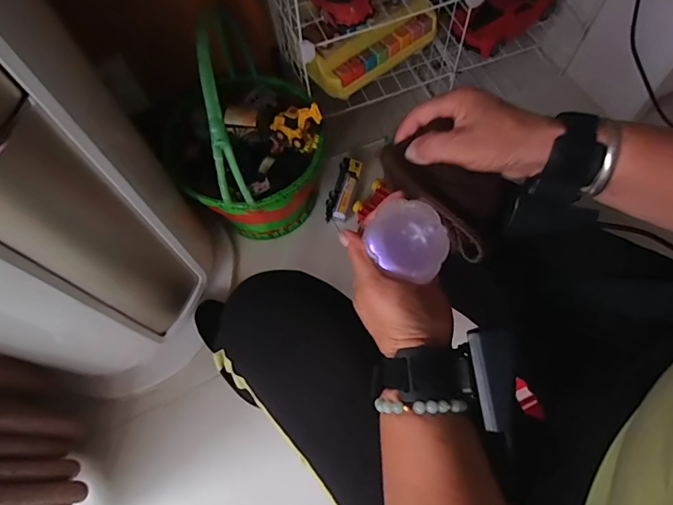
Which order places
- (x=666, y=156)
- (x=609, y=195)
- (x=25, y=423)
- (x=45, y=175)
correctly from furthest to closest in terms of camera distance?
(x=25, y=423) → (x=45, y=175) → (x=609, y=195) → (x=666, y=156)

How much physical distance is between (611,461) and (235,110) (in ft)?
2.266

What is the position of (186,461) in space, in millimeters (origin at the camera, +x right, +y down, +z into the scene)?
(-284, 397, 843)

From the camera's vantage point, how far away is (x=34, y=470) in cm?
63.3

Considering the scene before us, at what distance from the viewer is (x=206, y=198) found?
0.714 m

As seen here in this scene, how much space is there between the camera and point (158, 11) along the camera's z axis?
0.673 metres

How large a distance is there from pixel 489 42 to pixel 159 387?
0.924 m

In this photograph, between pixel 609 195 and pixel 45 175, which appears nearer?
pixel 609 195

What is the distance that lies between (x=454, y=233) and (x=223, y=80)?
581mm

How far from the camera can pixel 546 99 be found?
1.058m

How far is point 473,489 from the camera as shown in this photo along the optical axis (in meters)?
0.274

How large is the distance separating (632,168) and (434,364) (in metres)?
0.198

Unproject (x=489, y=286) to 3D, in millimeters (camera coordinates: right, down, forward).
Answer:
(149, 33, 426)

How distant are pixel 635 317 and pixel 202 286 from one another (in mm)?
670

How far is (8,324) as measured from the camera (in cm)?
53.7

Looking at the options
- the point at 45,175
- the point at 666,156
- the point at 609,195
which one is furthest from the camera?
the point at 45,175

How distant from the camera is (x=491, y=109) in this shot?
1.073ft

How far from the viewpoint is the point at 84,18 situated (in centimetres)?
63.2

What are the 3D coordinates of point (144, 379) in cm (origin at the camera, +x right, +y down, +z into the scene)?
(-33.7, 22.4, 77.7)

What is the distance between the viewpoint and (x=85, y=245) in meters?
0.575

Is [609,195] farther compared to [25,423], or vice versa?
[25,423]

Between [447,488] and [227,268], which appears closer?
[447,488]

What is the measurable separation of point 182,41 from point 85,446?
692 millimetres
